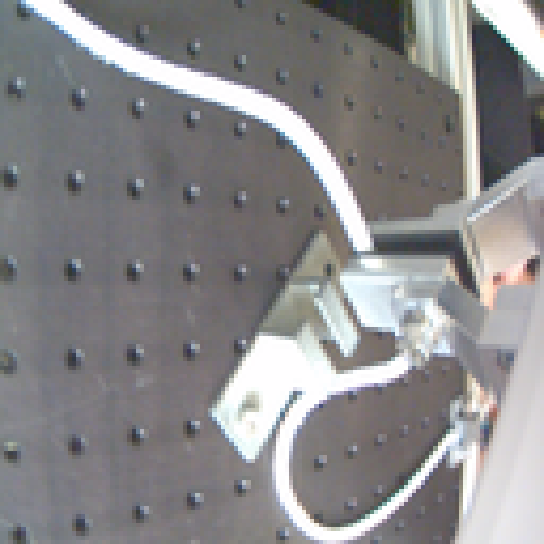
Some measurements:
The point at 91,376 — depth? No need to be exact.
It's roughly 16 cm from the lens.
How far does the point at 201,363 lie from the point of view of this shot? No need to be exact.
Around 19 cm.
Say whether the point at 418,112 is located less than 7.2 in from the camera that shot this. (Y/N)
N.
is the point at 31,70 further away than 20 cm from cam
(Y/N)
N.
